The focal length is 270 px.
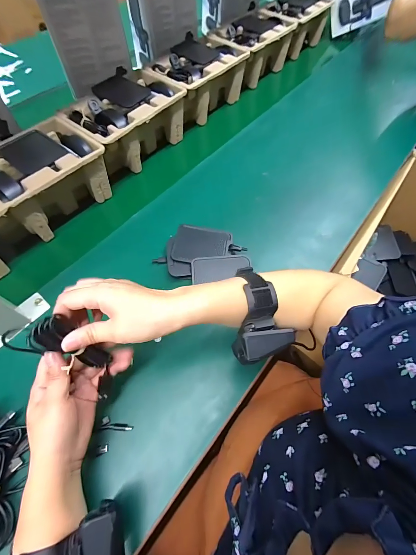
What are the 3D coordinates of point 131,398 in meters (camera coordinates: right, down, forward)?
(-0.103, 0.163, 0.356)

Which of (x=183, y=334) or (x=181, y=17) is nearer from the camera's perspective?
(x=183, y=334)

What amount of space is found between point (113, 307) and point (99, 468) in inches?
8.46

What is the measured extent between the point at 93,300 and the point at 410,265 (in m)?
0.734

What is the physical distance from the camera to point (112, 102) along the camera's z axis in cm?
52.7

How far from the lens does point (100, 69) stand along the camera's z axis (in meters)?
0.601

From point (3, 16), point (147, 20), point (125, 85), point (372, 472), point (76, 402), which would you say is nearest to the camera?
point (372, 472)

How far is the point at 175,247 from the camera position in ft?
1.495

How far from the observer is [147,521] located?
0.968ft

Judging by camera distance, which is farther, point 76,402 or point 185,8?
point 185,8

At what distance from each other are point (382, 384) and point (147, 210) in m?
0.469

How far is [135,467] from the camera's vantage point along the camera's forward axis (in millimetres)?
321

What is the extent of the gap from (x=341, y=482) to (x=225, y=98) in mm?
806

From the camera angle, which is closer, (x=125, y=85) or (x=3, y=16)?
(x=125, y=85)

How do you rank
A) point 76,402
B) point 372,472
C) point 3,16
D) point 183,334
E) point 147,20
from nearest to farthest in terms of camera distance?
point 372,472, point 76,402, point 183,334, point 147,20, point 3,16

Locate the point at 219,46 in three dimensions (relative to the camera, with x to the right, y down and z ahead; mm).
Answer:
(27, -570, 656)

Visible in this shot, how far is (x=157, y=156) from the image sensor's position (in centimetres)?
61.1

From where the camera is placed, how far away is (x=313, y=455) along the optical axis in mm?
215

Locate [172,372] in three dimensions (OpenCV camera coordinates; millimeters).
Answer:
(-51, 135, 379)

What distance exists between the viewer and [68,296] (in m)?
0.247

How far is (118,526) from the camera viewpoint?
0.819 ft

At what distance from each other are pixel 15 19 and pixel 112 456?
6.452ft

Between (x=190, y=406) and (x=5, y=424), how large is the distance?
22.6cm
